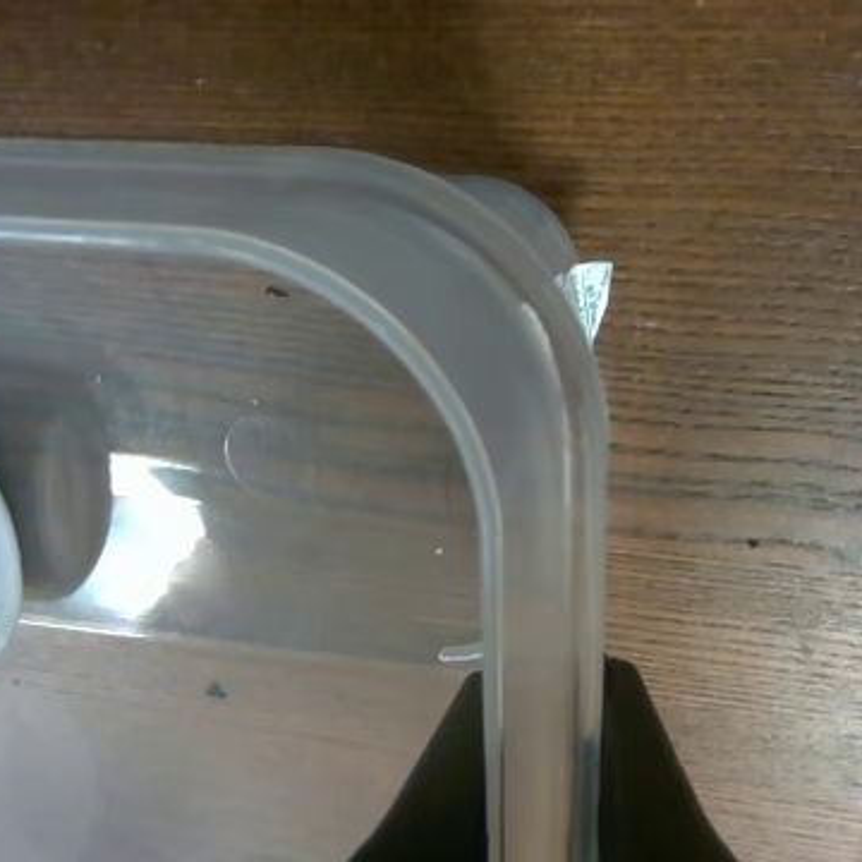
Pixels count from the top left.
Where should a robot be, left or right of the container located at (243, 348), to push it away from the side edge of the picture it's nearest?
Answer:
left
Which way should the camera pan to bring the container located at (243, 348) to the middle of the frame: left or right?
Answer:
left
